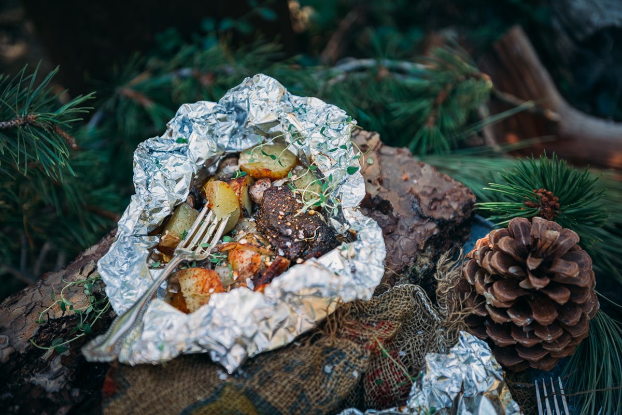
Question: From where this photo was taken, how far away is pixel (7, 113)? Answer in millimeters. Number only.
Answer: 472

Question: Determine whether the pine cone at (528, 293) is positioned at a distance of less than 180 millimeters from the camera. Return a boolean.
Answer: false

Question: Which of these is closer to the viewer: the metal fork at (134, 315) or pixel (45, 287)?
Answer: metal fork at (134, 315)

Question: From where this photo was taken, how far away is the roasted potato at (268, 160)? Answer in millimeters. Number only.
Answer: 462

